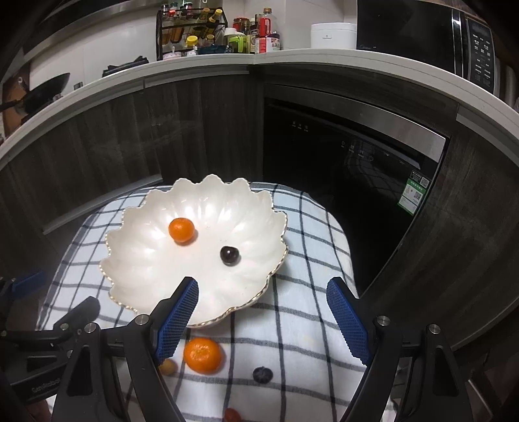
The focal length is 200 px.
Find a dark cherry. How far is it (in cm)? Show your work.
Location: (230, 255)
Edge pixels: (220, 256), (240, 256)
Apparent size = 240 - 220 = 20 px
Physical size ~ 3.0 cm
Depth = focal length * physical size / apparent size = 200 * 3.0 / 20 = 30.0 cm
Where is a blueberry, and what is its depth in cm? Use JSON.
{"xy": [263, 374], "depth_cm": 17.4}
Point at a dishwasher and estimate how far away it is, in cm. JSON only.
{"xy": [356, 182], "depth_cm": 44.1}
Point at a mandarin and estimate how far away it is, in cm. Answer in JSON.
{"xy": [181, 230], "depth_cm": 30.8}
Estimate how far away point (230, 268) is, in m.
0.292
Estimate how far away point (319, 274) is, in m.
0.285
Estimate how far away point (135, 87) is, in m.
0.400
